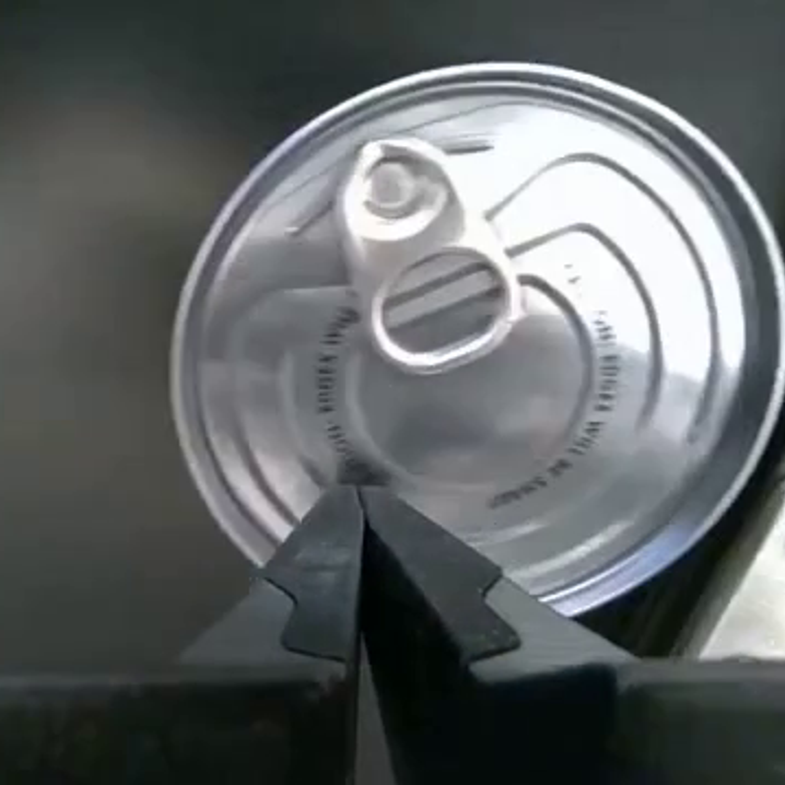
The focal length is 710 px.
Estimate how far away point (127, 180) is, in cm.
12.9
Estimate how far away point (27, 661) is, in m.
0.169
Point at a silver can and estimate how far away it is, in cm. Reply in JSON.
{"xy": [486, 309], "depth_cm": 11.4}
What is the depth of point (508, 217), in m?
0.112
